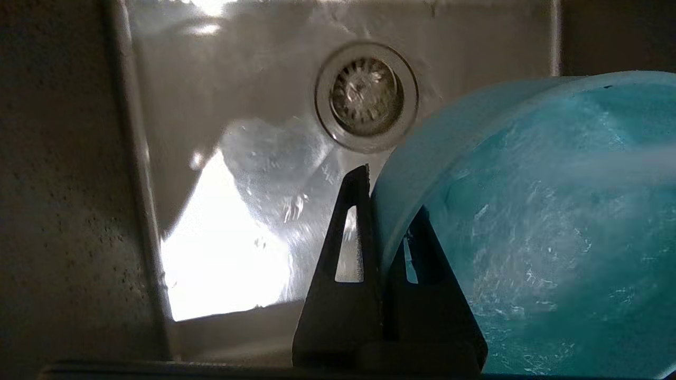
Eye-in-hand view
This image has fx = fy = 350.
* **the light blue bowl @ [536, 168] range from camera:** 15.1 centimeters.
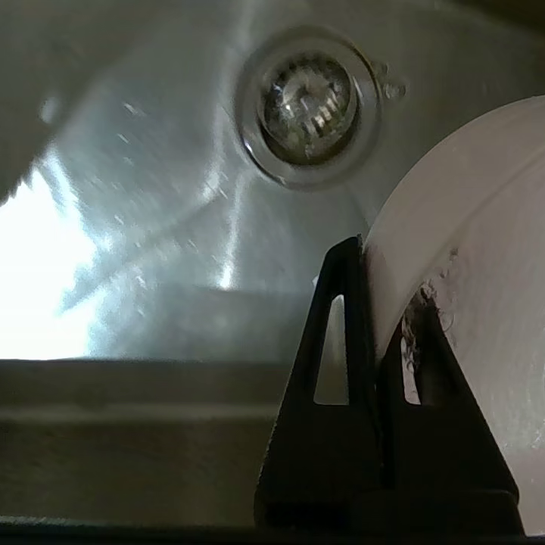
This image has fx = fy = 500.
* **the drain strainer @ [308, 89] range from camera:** 36.6 centimeters.
